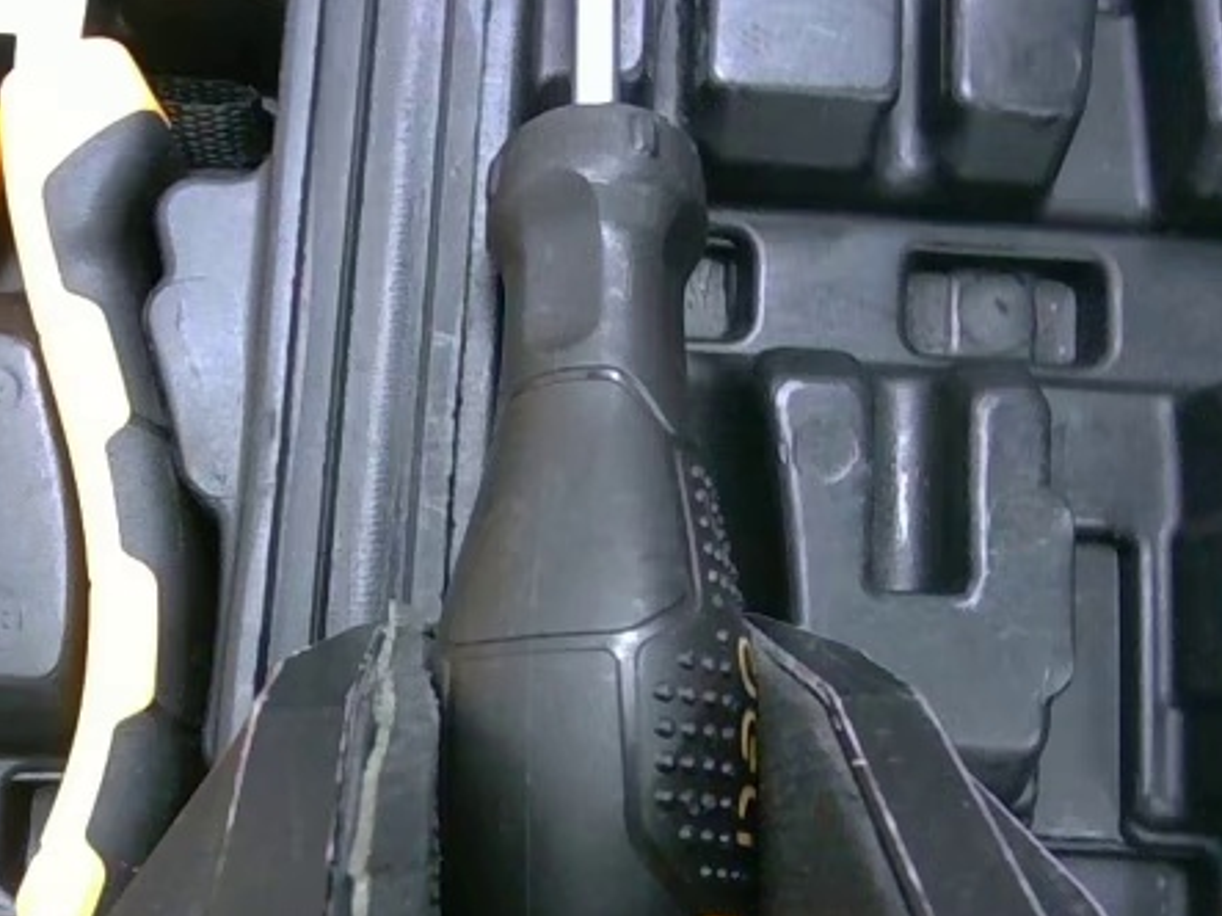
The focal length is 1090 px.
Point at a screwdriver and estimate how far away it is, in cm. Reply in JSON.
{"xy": [594, 652], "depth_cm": 8.2}
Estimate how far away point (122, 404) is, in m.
0.115
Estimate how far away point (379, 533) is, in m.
0.111
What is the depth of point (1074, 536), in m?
0.123
